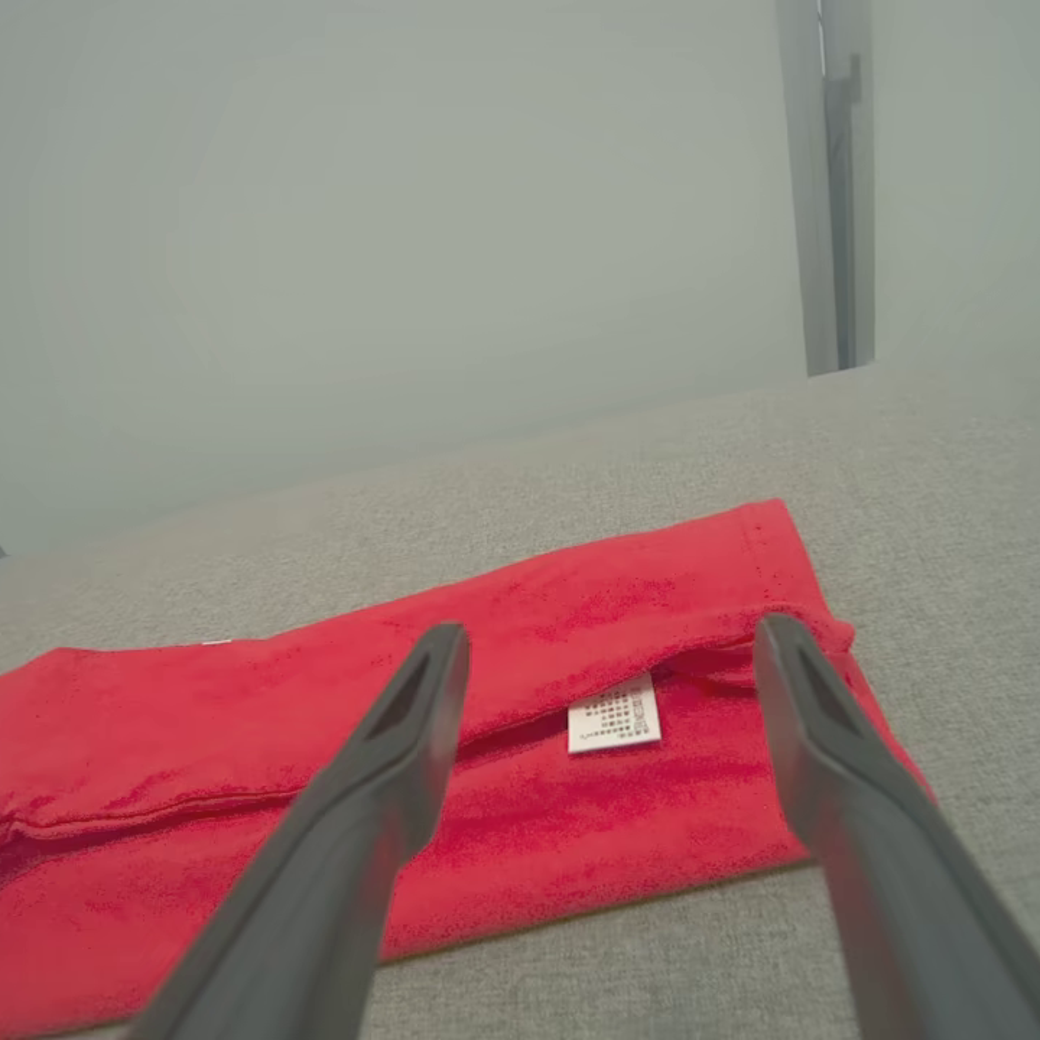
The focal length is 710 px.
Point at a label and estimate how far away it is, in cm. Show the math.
Location: (616, 715)
Edge pixels: (567, 722), (656, 707)
Apparent span = √((656 - 567)² + (722 - 707)²) = 90 px
True span ≈ 2.5 cm
Distance from the camera = focal length · true span / apparent span = 710 · 2.5 / 90 = 19.7 cm
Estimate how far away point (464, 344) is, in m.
0.69
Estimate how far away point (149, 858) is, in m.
0.21
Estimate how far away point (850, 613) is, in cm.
23.4
